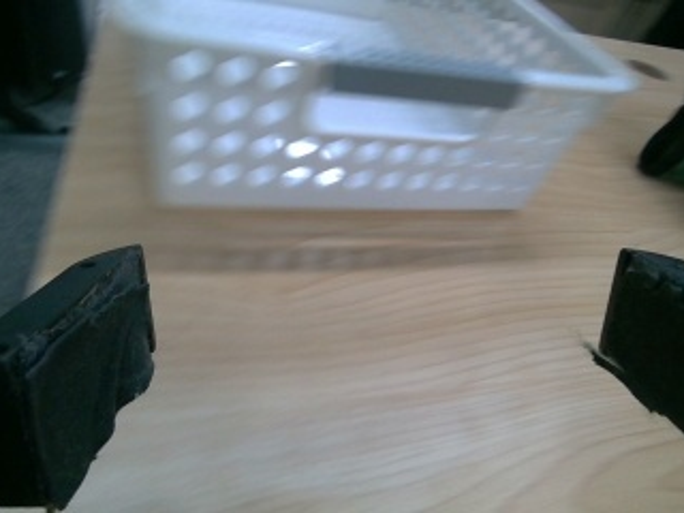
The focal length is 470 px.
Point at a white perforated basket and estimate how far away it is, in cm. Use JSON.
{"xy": [283, 131], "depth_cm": 18.4}
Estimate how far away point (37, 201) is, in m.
1.04
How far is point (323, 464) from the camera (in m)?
0.14
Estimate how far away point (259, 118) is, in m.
0.18
